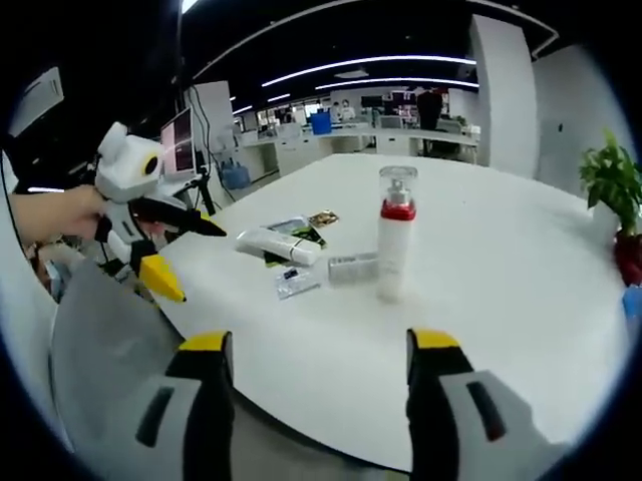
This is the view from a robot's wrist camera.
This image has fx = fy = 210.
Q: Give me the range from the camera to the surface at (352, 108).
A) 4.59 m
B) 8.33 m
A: A
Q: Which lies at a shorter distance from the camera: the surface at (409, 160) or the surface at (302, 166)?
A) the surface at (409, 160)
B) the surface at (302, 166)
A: A
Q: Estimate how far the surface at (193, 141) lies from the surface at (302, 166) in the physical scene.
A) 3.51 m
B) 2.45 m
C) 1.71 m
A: B
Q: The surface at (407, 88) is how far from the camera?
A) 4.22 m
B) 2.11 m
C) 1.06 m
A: A
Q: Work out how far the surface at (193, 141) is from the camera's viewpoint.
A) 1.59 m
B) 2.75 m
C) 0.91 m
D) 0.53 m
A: D
